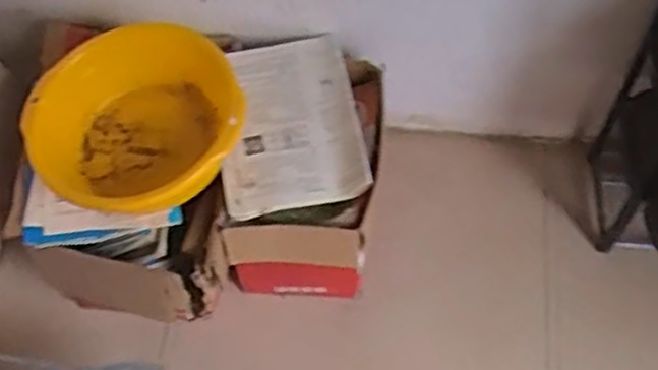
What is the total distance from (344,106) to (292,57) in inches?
4.94

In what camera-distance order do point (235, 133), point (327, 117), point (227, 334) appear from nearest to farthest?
point (235, 133) < point (327, 117) < point (227, 334)

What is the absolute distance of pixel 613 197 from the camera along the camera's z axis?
1.39 metres

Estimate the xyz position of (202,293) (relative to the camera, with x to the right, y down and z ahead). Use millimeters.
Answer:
(-194, 166, 1198)

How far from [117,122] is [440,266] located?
586mm

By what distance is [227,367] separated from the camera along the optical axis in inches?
53.17

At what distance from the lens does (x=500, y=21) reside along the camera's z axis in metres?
1.25

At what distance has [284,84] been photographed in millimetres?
1223

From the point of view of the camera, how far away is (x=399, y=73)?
1368 mm

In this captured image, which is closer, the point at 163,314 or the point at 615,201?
the point at 163,314

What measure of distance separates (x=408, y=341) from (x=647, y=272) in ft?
1.36

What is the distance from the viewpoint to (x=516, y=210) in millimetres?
1396

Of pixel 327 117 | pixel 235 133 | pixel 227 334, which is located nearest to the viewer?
pixel 235 133

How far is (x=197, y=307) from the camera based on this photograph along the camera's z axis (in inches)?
49.73

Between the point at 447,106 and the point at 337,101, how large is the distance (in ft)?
0.93

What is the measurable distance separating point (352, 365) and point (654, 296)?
0.51m

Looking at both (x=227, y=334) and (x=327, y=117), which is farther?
(x=227, y=334)

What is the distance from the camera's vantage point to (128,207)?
41.09 inches

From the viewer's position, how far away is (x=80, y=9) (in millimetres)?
1330

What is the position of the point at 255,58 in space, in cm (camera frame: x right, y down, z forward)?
(-12.0, -20.7, 126.6)

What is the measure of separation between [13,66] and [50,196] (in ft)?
1.41

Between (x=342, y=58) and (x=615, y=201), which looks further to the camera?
(x=615, y=201)

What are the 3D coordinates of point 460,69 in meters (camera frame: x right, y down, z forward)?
(0.224, -0.198, 1.344)
